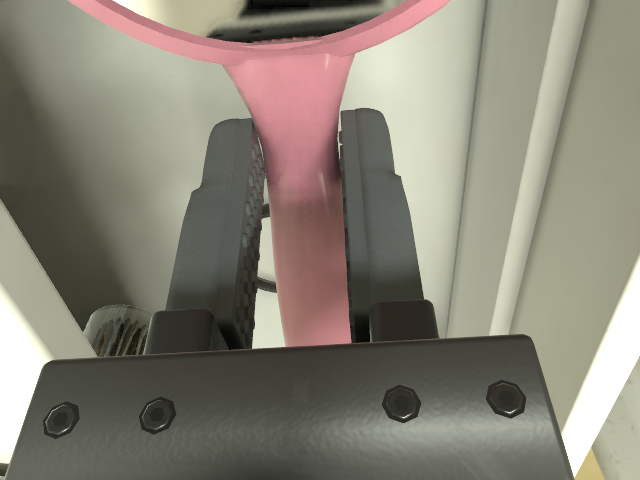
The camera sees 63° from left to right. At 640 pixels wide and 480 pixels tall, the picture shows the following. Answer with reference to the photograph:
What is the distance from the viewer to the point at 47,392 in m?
0.071

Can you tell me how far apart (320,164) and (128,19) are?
0.050 m

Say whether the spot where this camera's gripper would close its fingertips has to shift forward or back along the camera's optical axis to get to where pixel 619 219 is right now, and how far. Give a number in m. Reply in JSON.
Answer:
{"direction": "forward", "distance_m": 0.054}

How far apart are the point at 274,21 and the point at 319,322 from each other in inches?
3.56

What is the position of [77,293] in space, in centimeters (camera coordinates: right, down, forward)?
(-20.5, 4.5, 43.9)

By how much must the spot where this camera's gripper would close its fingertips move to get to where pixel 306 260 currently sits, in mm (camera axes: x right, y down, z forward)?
(1, 30, 15)

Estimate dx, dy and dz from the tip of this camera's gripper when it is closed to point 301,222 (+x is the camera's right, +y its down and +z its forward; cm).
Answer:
(0.0, 2.0, 0.6)

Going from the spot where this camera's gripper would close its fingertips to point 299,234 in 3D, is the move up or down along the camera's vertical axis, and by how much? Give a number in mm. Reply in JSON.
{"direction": "down", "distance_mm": 23}

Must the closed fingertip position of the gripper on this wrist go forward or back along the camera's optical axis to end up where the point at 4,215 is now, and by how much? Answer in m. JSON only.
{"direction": "forward", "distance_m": 0.022}

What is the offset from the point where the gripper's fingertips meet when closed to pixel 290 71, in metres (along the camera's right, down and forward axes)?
(-0.001, -0.010, -0.021)

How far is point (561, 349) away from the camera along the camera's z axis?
24.2cm

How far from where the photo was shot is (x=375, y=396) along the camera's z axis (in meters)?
0.066

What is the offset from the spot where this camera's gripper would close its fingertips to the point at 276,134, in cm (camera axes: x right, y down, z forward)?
(-0.5, 0.1, -1.1)

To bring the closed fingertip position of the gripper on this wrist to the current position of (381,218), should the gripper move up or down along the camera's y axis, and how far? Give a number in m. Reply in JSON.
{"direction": "down", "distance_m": 0.021}

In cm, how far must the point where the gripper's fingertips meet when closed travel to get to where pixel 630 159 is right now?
11.7

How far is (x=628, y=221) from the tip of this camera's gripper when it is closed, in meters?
0.121

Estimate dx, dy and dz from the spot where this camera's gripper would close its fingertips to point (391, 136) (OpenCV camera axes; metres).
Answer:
(0.051, -0.043, 0.211)

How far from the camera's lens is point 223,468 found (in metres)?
0.063

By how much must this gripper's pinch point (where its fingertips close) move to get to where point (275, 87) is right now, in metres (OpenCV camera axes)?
(-0.005, -0.008, -0.018)
